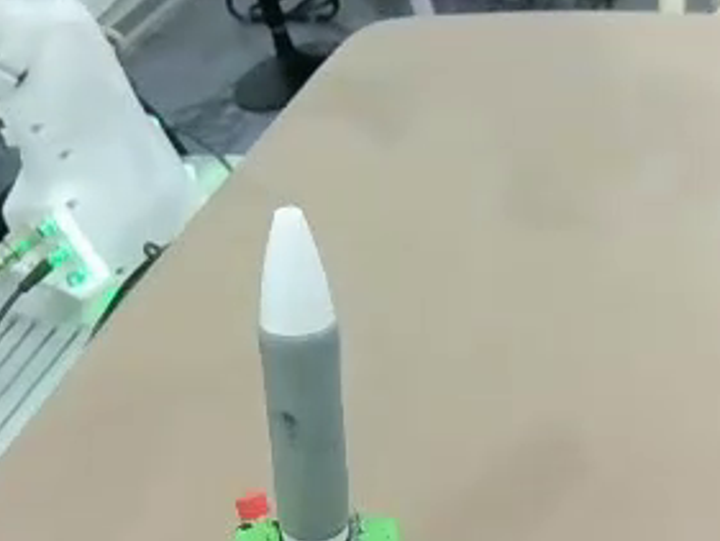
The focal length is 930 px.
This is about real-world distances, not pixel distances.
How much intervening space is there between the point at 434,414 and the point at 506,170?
17.9cm

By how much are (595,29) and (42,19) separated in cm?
41.2

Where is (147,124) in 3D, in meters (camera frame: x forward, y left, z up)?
(0.789, 0.183, 0.129)

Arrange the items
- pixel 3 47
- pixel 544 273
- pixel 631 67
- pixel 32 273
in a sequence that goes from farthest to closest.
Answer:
pixel 32 273 → pixel 3 47 → pixel 631 67 → pixel 544 273

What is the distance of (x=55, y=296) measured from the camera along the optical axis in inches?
31.82

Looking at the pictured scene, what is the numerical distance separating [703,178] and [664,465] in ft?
0.619

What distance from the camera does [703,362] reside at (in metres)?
0.379

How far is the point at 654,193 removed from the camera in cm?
47.4

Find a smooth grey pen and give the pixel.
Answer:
[303, 391]

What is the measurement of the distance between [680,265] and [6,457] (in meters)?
0.358

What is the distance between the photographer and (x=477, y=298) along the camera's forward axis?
452mm

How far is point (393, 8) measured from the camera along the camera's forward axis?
2826 millimetres

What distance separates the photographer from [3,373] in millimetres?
758

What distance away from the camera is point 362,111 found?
0.626 meters

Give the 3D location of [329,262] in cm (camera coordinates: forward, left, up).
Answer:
(50.8, 1.7, 0.4)

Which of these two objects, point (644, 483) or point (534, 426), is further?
point (534, 426)

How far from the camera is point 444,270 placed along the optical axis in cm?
47.5

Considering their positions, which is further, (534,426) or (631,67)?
(631,67)
